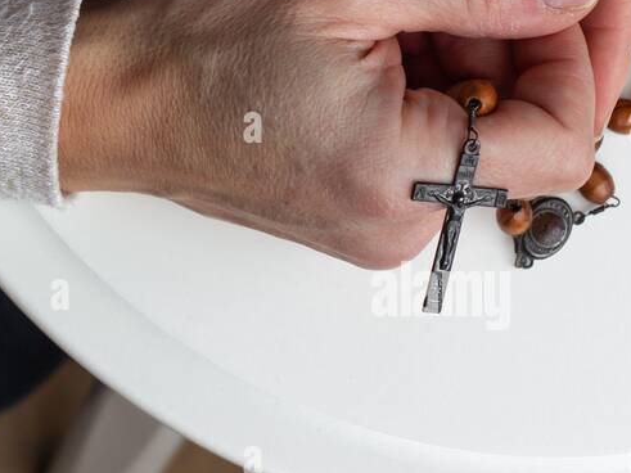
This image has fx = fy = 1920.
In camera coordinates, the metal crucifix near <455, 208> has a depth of 50.0 centimetres.
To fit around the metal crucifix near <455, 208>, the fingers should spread 2.4 centimetres.
